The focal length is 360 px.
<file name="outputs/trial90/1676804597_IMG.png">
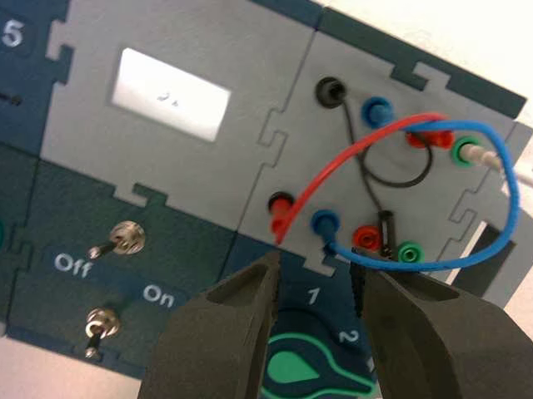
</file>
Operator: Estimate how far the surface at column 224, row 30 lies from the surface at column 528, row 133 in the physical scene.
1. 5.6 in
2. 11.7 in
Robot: 1. 5.6 in
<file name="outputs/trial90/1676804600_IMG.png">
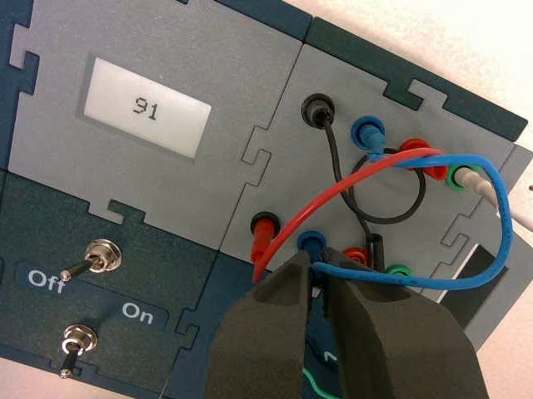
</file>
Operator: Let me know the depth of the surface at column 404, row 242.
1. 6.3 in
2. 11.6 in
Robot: 1. 6.3 in
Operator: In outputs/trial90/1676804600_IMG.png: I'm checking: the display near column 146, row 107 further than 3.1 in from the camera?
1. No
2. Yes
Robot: 2. Yes
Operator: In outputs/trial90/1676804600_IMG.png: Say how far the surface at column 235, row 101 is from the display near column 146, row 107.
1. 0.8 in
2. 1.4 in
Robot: 2. 1.4 in
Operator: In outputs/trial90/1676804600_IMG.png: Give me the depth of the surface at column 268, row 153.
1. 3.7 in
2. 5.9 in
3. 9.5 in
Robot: 2. 5.9 in
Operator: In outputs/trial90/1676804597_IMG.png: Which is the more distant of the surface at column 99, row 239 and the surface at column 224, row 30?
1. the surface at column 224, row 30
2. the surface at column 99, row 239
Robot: 2. the surface at column 99, row 239
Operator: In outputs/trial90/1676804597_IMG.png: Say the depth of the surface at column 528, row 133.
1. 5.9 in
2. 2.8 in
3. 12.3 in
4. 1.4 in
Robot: 1. 5.9 in
